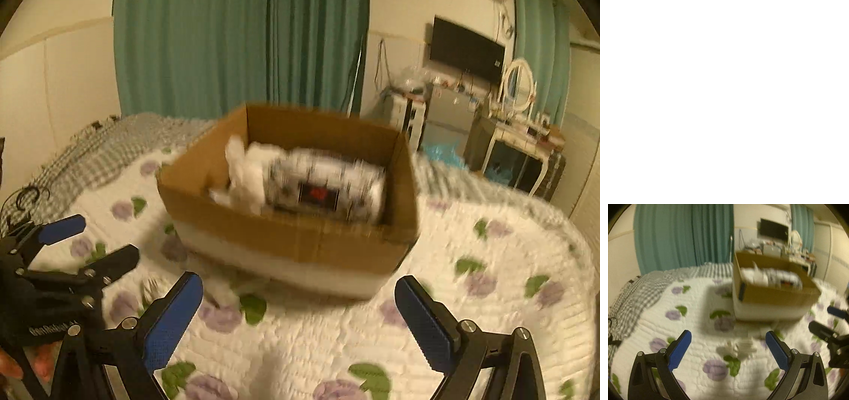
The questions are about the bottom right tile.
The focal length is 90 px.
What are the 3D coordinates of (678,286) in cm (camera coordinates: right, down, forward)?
(-17.5, -6.8, 29.2)

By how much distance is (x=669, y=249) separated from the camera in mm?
923

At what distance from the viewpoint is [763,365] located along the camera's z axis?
132 mm

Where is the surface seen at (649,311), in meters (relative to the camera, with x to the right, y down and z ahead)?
(-0.197, 0.016, 0.172)

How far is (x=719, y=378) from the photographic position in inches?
4.74

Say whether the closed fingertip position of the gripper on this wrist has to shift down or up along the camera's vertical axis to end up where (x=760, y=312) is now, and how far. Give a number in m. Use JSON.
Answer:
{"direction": "up", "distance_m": 0.022}

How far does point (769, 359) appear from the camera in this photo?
0.139 m

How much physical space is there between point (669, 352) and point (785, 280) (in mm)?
256

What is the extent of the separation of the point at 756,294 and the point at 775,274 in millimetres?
114

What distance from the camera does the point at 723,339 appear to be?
0.588ft

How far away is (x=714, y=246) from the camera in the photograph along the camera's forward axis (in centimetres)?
175.3

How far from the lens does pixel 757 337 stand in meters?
0.180

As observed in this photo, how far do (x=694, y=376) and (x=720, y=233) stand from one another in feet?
7.248

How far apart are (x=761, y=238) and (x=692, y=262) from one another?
5.182 ft

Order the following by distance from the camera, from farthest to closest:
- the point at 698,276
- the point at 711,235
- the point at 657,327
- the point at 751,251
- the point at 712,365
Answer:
the point at 711,235 → the point at 751,251 → the point at 698,276 → the point at 657,327 → the point at 712,365

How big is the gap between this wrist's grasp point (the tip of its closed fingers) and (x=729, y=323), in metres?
0.078

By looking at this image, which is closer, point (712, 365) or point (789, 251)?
point (712, 365)

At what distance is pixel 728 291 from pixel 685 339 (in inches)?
8.48

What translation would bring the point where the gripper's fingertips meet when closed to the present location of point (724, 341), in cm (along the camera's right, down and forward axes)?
(-0.6, 3.8, 4.7)

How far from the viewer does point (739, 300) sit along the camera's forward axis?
156 mm

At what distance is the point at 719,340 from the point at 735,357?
0.048 metres

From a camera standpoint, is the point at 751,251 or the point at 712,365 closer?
the point at 712,365

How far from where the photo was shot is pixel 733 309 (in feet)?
0.765

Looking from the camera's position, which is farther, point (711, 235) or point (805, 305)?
point (711, 235)

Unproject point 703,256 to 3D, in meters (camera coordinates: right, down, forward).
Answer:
(-0.549, -1.104, 1.865)

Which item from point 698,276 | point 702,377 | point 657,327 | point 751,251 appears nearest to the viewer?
point 702,377

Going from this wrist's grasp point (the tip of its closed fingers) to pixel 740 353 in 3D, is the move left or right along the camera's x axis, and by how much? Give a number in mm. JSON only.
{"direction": "right", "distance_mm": 23}
